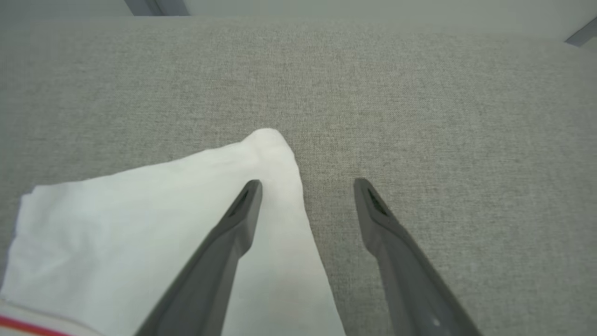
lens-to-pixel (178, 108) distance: 132 millimeters.
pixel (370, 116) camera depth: 139 millimeters.
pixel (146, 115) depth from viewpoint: 129 millimeters.
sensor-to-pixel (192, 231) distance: 108 millimeters.
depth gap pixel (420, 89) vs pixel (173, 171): 34 millimeters.
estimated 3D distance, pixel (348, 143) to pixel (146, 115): 116 millimeters.
